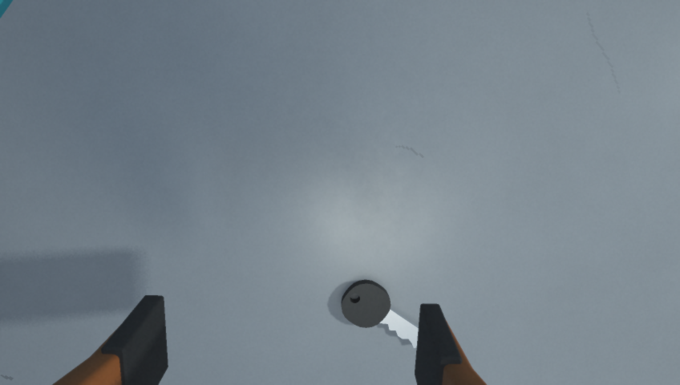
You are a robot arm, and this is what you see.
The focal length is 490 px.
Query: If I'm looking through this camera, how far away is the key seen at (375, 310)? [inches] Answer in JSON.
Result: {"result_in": 7.6}
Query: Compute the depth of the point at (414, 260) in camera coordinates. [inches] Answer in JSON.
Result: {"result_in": 7.6}
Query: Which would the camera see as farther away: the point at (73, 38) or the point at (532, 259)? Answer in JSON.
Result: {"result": "point at (532, 259)"}
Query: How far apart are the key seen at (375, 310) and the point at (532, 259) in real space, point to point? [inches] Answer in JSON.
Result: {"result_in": 2.6}
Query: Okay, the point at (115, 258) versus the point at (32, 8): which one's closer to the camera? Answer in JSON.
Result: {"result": "point at (32, 8)"}
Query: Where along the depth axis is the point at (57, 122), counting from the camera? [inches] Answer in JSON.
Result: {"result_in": 6.7}
